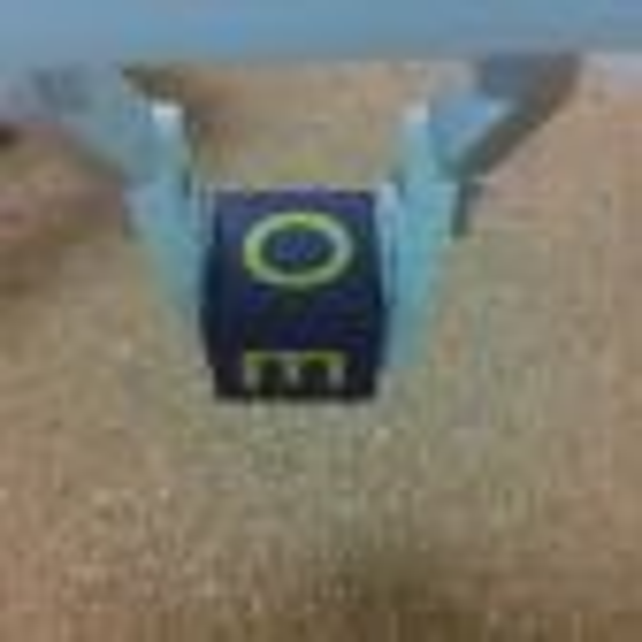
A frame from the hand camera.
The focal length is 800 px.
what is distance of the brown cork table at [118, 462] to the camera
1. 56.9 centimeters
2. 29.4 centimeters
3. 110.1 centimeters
2
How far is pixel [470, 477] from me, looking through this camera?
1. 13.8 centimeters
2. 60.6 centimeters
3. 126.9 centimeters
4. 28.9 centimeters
4
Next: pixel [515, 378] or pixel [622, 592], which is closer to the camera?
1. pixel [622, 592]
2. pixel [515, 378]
1
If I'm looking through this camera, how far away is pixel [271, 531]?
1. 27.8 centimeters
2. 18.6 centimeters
1
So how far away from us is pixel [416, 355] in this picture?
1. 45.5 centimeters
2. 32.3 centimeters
2
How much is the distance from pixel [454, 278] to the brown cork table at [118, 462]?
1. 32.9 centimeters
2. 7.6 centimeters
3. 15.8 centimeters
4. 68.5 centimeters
3
